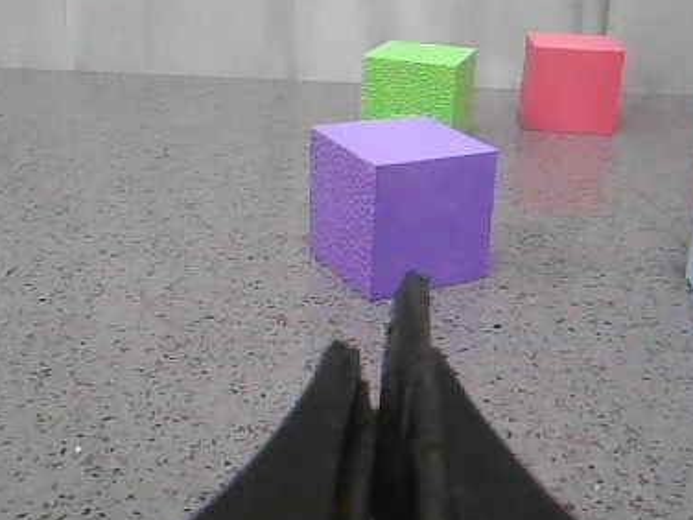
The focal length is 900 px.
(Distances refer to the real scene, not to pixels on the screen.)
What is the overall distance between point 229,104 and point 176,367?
0.377 meters

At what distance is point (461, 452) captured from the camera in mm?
86

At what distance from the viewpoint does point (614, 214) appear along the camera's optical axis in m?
0.477

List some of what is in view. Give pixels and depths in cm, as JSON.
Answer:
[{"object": "purple cube", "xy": [402, 201], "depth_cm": 36.1}]

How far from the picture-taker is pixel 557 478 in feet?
0.886

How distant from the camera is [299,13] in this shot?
2.407 feet

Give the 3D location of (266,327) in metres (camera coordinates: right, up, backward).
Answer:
(-0.031, -0.026, -0.352)

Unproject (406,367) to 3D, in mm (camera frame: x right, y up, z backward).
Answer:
(7, -13, -108)

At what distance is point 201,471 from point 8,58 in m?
0.576

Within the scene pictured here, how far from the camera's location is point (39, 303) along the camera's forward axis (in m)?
0.364

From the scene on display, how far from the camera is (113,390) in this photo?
1.013ft

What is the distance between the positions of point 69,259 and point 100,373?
101 millimetres

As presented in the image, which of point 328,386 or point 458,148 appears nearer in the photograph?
point 328,386

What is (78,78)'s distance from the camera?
0.721 m

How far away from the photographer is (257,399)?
0.305 metres

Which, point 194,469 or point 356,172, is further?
point 356,172

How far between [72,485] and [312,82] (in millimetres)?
529

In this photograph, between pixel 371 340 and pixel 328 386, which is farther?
pixel 371 340
